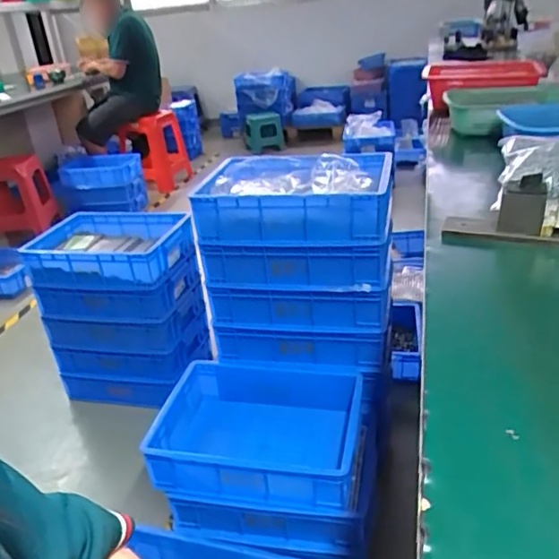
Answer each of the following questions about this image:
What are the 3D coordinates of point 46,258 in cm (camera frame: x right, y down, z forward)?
(-62.7, -5.7, 149.3)

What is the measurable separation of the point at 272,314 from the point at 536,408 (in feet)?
2.60

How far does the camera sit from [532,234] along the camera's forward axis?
72.5 centimetres

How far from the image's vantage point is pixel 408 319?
5.930ft

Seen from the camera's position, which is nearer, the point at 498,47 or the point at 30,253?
the point at 30,253

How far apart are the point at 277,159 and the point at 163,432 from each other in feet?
2.25

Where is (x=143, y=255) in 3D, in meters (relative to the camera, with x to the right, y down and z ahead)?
(-0.348, -0.061, 1.424)

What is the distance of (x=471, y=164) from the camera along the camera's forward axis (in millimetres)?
1127

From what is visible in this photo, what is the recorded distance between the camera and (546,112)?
106.1 cm

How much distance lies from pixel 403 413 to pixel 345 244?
0.62m

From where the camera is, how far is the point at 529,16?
88.76 inches

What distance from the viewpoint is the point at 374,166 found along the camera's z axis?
4.057ft

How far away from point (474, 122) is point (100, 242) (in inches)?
43.31

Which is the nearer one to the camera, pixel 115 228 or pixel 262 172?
pixel 262 172

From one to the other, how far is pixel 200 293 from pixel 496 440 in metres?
1.37

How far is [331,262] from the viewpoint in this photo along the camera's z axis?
113.3 cm

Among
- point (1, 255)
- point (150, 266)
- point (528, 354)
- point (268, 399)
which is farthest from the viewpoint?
point (1, 255)

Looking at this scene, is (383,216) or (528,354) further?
(383,216)

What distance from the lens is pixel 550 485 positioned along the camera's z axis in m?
0.40

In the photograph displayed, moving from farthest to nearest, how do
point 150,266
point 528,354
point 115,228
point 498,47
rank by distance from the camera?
point 498,47
point 115,228
point 150,266
point 528,354

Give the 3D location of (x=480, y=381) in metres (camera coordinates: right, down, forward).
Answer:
(0.192, 0.097, 0.531)

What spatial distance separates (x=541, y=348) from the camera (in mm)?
562

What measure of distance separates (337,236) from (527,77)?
57.0 centimetres
